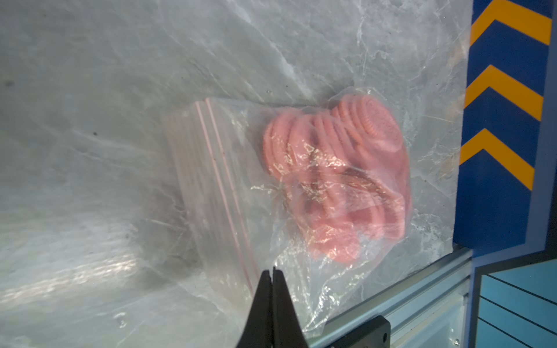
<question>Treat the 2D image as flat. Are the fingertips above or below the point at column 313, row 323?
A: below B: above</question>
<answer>B</answer>
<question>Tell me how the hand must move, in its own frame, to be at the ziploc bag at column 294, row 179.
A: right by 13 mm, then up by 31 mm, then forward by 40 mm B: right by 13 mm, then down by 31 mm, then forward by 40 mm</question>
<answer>A</answer>
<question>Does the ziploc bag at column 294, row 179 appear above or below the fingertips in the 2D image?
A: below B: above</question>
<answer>B</answer>
